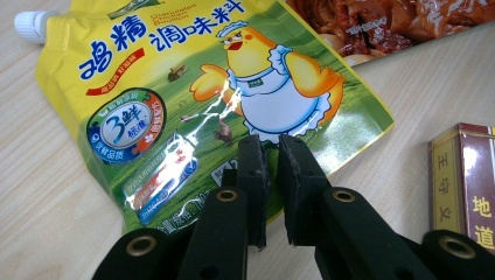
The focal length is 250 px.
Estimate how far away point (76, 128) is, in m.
0.135
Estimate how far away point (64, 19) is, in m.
0.159
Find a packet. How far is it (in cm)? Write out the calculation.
Location: (171, 77)
Endpoints: (83, 156), (307, 26)
Span in the image = √((307 - 83)² + (156 - 26)²) = 259 px
Physical span ≈ 14.2 cm
Depth = focal length × physical span / span in the image = 250 × 14.2 / 259 = 13.7 cm
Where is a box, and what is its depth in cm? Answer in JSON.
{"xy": [461, 148], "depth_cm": 10.3}
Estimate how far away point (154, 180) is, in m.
0.112
